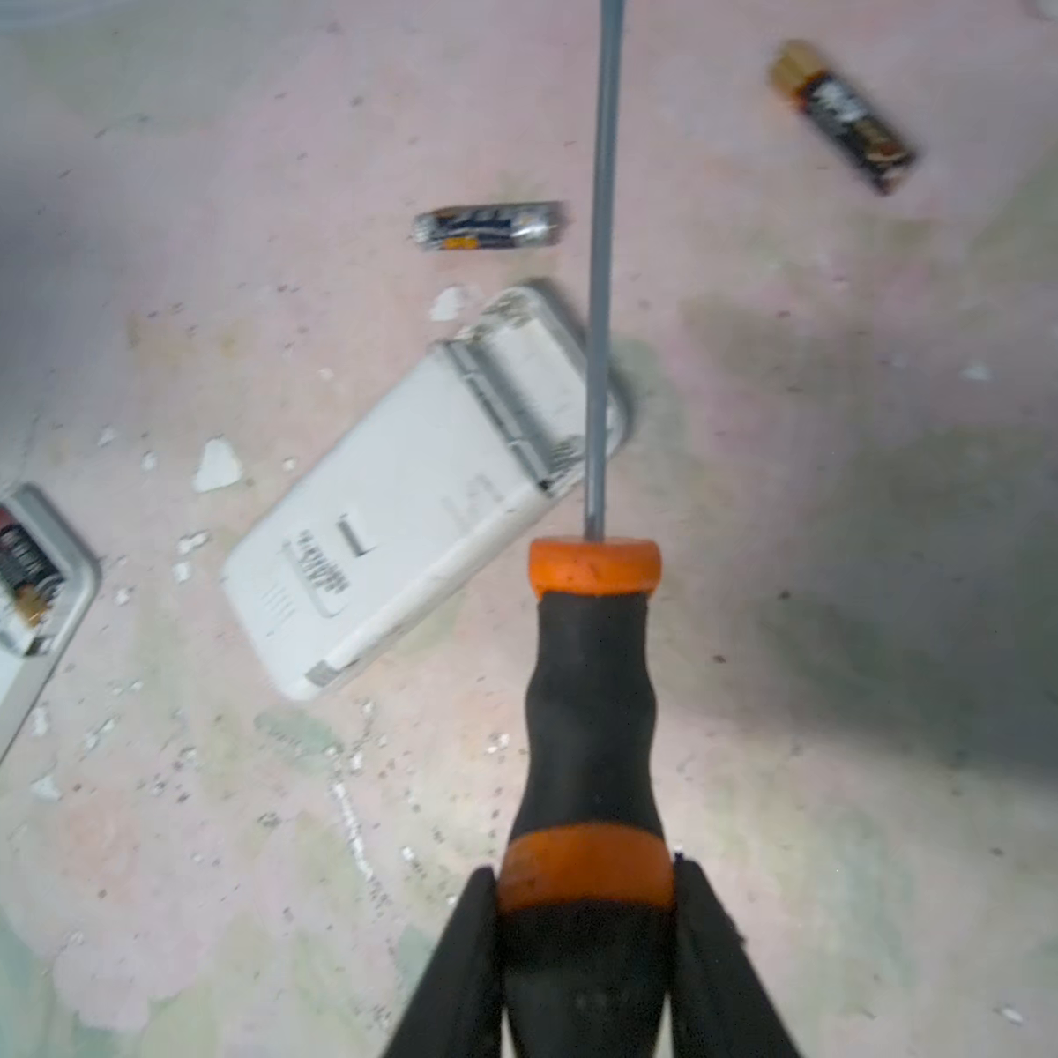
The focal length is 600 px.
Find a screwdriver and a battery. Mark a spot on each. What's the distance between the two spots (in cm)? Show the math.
Screwdriver: pixel (590, 868), depth ≈ 7.5 cm
Battery: pixel (801, 75), depth ≈ 15.1 cm
Offset across the image ≈ 16.0 cm
Depth offset = 15.1 - 7.5 = 7.6 cm
Straight-line distance = √(offset across the image² + depth offset²) = √(16.0² + 7.6²) = 17.7 cm
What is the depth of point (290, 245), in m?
0.204
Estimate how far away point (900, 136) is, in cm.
15.2
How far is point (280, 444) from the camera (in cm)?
20.5
